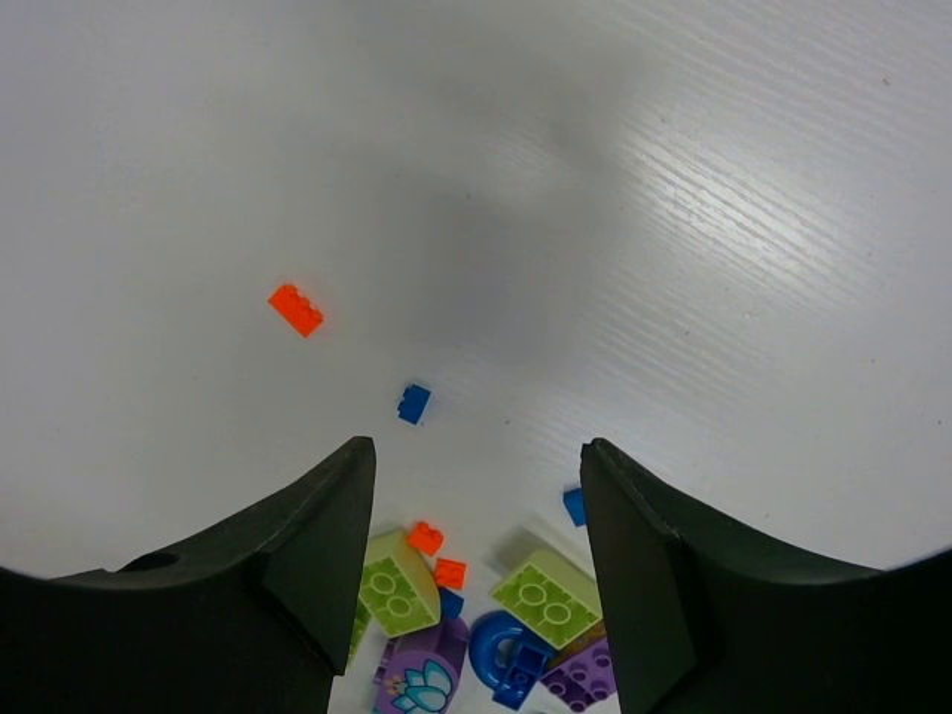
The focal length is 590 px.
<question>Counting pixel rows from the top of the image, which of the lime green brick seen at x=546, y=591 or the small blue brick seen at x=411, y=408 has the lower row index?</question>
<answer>the small blue brick</answer>
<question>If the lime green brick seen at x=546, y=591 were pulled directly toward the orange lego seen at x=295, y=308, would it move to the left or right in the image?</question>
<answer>left</answer>
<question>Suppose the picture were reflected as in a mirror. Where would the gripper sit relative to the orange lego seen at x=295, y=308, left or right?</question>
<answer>left</answer>
